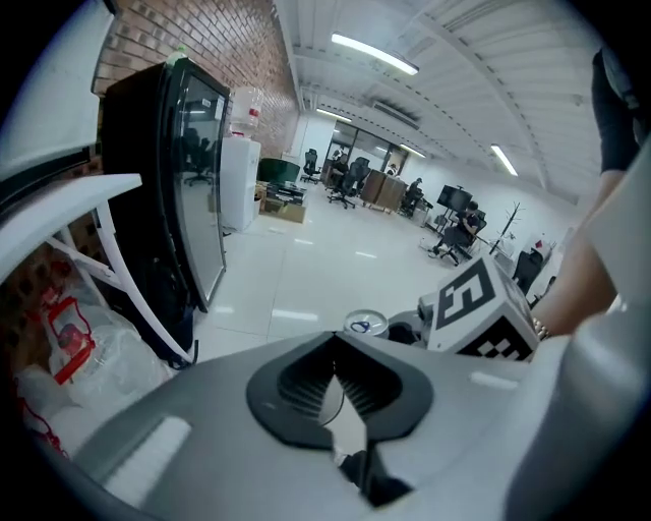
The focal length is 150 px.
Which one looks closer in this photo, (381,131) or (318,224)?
(318,224)

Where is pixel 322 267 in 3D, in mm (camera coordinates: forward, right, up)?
(1330, -59, -68)

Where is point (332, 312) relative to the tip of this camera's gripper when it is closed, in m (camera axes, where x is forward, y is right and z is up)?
(0.851, 0.007, -0.294)

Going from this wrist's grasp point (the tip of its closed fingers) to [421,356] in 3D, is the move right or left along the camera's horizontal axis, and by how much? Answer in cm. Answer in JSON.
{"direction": "right", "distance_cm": 3.9}

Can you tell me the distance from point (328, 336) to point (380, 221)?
3.55 m

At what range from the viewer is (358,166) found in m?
2.83

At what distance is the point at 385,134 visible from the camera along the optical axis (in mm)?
4338

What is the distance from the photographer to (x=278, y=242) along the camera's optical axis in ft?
4.71

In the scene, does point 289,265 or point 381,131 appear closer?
point 289,265

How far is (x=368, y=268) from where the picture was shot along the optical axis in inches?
61.31

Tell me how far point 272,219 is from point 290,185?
49.8cm

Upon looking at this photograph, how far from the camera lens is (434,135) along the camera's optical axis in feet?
10.99

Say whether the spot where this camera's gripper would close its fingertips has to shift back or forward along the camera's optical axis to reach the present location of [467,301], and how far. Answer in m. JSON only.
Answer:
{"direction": "back", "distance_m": 0.032}

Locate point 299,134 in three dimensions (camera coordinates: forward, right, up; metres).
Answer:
(4.195, -0.995, 4.111)

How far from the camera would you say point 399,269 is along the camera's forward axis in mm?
1755

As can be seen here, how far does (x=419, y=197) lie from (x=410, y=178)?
1.18 meters

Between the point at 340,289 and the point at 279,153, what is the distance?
12.432 feet

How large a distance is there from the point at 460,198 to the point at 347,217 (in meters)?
4.00

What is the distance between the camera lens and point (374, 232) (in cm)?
256.2

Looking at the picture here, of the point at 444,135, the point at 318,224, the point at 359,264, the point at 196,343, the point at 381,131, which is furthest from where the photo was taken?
the point at 381,131

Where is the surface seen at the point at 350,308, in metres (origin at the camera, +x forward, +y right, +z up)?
(1.034, 0.144, -0.345)

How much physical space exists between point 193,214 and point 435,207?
6.28 meters

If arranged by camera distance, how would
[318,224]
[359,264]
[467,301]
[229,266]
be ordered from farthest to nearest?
[318,224]
[359,264]
[229,266]
[467,301]

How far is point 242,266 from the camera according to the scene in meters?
1.04

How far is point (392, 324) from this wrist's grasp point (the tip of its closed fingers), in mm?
110

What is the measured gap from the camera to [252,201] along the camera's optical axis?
4.790 feet

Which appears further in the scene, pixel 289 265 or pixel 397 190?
pixel 397 190
